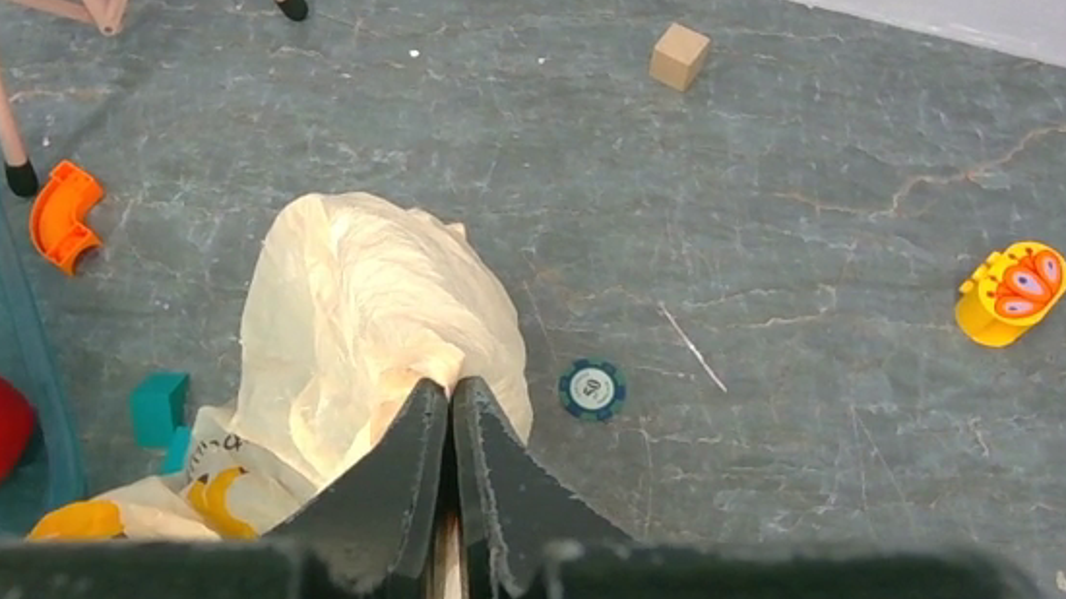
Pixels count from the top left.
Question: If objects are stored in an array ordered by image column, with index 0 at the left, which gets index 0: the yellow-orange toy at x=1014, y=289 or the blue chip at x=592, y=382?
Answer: the blue chip

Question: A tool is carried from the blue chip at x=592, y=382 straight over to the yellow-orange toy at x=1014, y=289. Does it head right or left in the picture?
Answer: right

